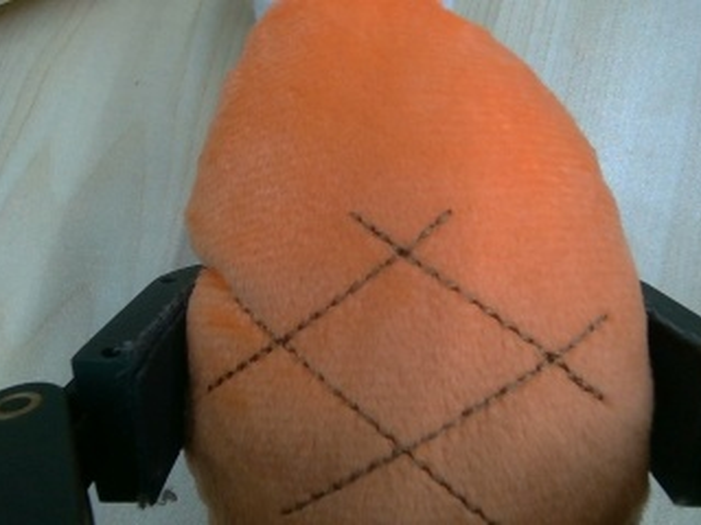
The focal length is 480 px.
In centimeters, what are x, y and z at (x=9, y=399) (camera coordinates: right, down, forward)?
(-4.6, 1.9, 6.4)

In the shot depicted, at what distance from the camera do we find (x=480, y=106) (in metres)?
0.07

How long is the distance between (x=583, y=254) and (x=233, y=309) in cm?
5.0

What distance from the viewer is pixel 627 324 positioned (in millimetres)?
67

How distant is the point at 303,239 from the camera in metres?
0.07

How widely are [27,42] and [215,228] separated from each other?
0.337 ft

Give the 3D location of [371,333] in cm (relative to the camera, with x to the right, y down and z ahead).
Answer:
(0.3, 0.9, 6.2)

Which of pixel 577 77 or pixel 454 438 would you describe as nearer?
pixel 454 438

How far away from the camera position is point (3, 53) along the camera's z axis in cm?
12.6

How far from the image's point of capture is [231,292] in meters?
0.07

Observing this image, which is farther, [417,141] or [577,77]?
[577,77]

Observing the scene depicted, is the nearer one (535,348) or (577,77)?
(535,348)

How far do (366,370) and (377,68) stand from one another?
0.04 meters

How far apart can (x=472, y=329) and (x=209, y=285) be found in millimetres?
38

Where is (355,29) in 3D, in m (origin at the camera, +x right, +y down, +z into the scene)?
(0.001, -0.035, 0.071)

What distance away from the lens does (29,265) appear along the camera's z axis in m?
0.12

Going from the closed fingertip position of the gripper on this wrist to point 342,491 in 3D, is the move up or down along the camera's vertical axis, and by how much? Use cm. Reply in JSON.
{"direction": "down", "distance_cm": 2.3}

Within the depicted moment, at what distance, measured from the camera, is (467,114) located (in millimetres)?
67

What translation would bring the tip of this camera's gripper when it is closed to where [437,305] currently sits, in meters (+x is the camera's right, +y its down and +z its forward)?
(0.002, -0.002, -0.052)

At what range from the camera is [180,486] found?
92 millimetres

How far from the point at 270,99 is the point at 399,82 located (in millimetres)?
19

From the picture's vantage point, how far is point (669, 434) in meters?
0.07

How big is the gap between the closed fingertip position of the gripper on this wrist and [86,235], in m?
0.08

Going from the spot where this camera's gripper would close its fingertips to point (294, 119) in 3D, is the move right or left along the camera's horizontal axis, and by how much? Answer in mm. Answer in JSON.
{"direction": "left", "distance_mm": 18}

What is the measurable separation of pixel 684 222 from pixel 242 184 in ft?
0.34
